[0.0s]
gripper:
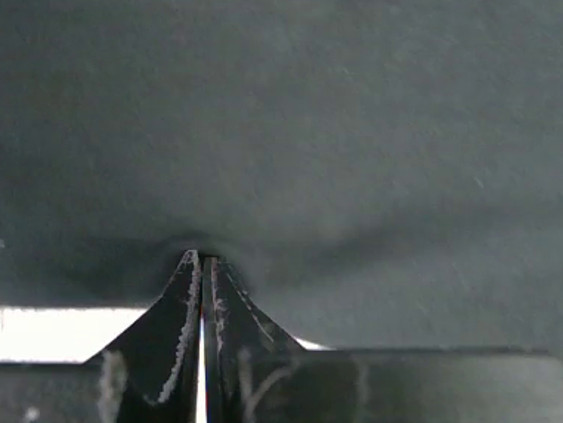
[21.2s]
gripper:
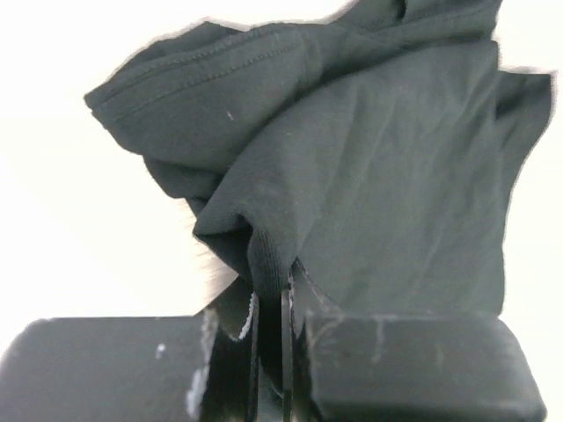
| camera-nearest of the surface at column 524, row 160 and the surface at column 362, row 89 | The surface at column 362, row 89 |
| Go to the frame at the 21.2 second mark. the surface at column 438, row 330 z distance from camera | 3.3 centimetres |
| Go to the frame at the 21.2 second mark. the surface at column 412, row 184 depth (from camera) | 22.1 centimetres |
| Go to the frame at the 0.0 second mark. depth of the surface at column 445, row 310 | 18.1 centimetres |
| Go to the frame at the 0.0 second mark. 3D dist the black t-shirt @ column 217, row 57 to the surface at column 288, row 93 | 2.0 centimetres |
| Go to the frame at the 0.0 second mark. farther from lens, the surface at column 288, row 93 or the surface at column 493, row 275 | The surface at column 493, row 275 |
